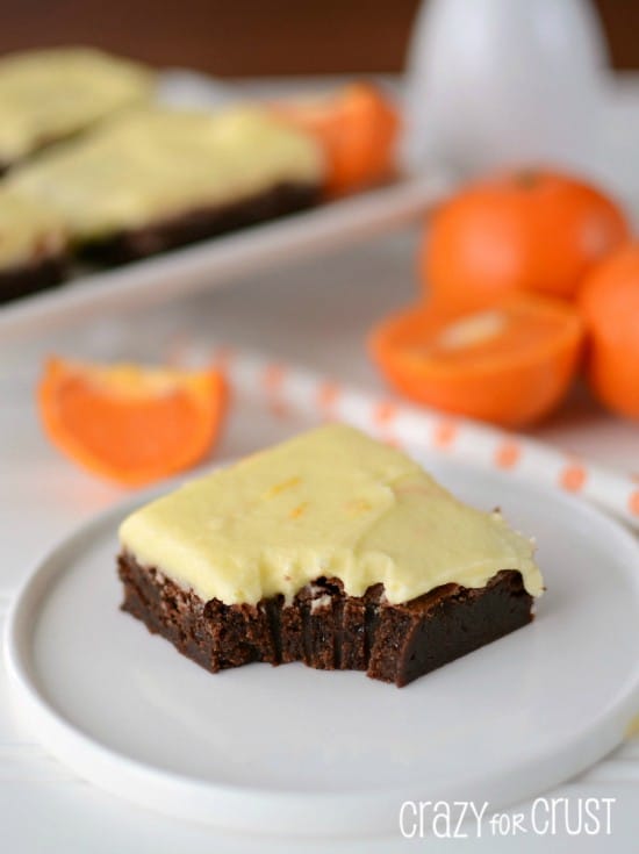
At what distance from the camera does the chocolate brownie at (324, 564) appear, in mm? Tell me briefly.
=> 424 mm or so.
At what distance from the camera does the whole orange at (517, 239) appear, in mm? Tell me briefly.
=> 563 mm or so.
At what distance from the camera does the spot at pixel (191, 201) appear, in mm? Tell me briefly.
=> 593 mm or so.
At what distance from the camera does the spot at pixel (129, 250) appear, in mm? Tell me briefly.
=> 583 mm or so.
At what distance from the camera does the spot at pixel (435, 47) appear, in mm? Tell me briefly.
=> 697 mm or so.
